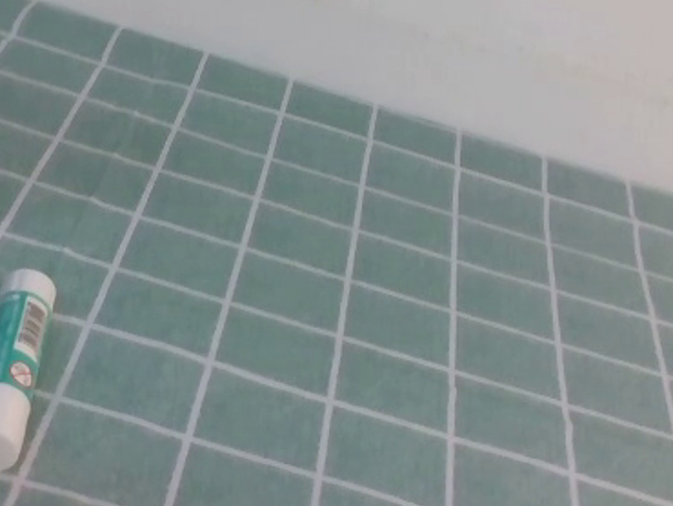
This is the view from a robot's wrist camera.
Would the glue stick seen at (x=4, y=372) be more than 0.7 meters from the camera in this shot? Answer in JSON. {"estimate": false}
Determine whether pixel (x=95, y=408) or pixel (x=568, y=268) is closer to the camera. Answer in JSON. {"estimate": "pixel (x=95, y=408)"}
how about pixel (x=40, y=51), is it farther than 0.89 meters from the camera
Answer in JSON. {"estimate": false}
How far away does pixel (x=231, y=221) sit from the point where this was shot? Report lengths in meters. Answer in JSON. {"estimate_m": 0.503}
Find the real distance, not the image one, between pixel (x=190, y=415) and the glue stick seen at (x=4, y=372). Report lengths in meters. Answer in JSON. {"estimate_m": 0.072}
Quick sanity check: pixel (x=71, y=299) more than 0.3 meters out from the camera? Answer in JSON. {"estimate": true}
